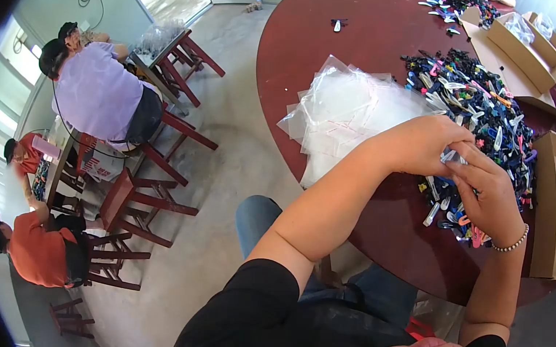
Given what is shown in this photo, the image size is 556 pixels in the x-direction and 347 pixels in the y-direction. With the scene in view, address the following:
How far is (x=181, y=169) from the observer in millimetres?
1494

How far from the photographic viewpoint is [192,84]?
176.3cm

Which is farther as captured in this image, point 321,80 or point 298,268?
point 321,80

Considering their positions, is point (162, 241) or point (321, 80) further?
point (162, 241)

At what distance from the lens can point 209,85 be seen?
174.4 centimetres

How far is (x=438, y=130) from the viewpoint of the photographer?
0.21m

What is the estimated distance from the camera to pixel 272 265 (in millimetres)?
282

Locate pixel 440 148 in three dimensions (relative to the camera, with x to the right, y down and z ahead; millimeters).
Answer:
(194, -31, 218)

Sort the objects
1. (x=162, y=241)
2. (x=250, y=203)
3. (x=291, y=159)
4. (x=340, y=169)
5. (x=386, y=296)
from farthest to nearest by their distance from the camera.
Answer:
(x=162, y=241) → (x=250, y=203) → (x=386, y=296) → (x=291, y=159) → (x=340, y=169)

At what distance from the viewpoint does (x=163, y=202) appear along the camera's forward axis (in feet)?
3.67

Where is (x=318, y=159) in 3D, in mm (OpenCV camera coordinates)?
(67, -24, 373)

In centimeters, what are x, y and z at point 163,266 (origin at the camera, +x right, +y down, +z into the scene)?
(-78.6, 60.3, 126.3)

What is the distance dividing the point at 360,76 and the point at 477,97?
9.66 inches

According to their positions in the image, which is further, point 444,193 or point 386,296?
point 386,296

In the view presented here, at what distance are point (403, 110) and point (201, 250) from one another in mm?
1310

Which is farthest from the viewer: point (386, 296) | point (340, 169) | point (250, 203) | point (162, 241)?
point (162, 241)

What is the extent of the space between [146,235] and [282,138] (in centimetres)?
125.7

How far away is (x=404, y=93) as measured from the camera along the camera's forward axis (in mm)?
361

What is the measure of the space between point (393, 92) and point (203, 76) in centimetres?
180.9

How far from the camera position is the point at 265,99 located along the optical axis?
1.481 feet

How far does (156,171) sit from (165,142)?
0.905 feet

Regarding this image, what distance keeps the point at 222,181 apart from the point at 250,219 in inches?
31.87

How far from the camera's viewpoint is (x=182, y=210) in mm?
1246
